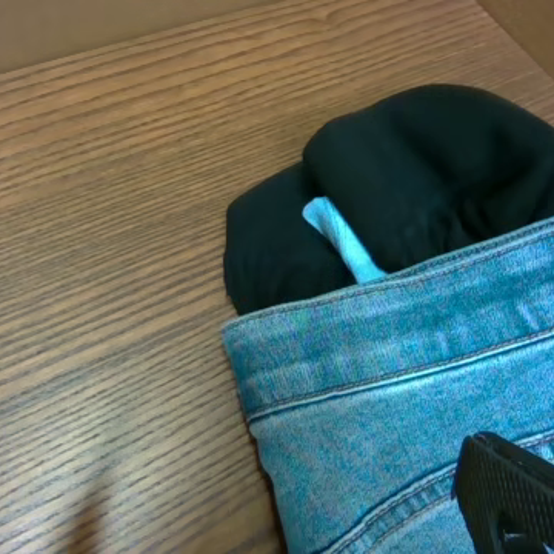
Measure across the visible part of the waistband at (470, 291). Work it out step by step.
True size ≈ 4.0 cm
Edge pixels: (458, 251), (490, 352)
Apparent size = √((490 − 458)² + (352 − 251)²) = 106 px
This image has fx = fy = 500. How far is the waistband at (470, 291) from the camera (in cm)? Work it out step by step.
Distance from the camera = focal length × true size / apparent size = 500 × 4.0 / 106 = 18.9 cm
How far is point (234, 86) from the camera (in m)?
0.279
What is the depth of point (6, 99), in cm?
25.9
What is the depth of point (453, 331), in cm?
18.0
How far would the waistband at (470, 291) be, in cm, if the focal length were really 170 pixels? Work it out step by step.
Distance from the camera = focal length × true size / apparent size = 170 × 4.0 / 106 = 6.4 cm
